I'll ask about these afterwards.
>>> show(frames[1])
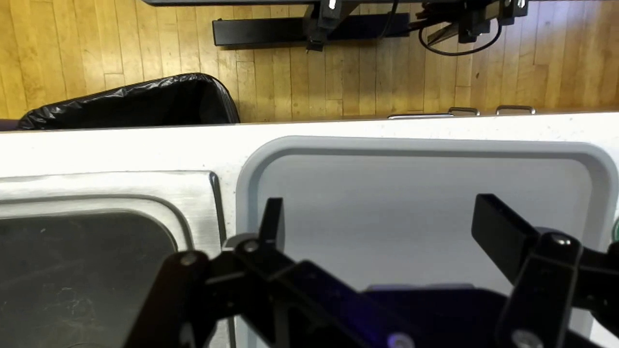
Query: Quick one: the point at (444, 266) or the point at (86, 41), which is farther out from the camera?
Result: point at (86, 41)
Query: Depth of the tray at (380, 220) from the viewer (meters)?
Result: 0.376
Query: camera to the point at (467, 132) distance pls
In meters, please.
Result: 0.368
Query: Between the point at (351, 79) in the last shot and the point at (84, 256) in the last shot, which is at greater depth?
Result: point at (351, 79) in the last shot
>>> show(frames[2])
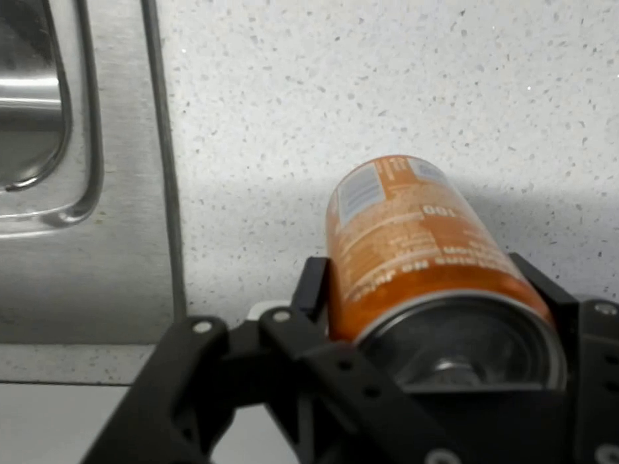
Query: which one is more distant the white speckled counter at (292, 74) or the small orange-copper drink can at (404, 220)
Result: white speckled counter
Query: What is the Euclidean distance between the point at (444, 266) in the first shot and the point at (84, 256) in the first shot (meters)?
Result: 0.379
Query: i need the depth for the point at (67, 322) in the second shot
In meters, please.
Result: 0.293
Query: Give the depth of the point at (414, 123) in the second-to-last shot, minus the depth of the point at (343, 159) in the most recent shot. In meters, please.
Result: 0.116
